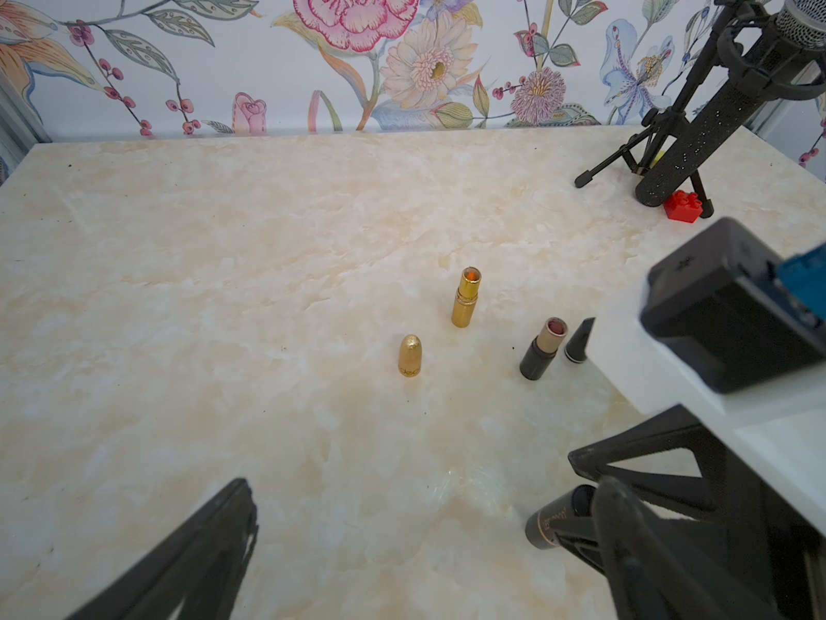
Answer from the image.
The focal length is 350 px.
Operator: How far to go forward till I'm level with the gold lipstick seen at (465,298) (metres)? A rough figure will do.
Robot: 0.20 metres.
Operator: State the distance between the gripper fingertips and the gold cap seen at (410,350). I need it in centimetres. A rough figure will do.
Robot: 17 centimetres.
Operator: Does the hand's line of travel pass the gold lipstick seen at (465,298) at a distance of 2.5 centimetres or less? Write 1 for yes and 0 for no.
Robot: 0
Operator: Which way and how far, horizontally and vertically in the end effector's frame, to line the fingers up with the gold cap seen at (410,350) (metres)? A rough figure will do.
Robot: 0.01 metres left; 0.06 metres down.
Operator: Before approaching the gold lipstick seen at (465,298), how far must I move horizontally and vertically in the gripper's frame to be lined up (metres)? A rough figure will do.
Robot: 0.03 metres right; 0.04 metres down.
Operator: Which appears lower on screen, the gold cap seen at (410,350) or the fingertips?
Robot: The fingertips.
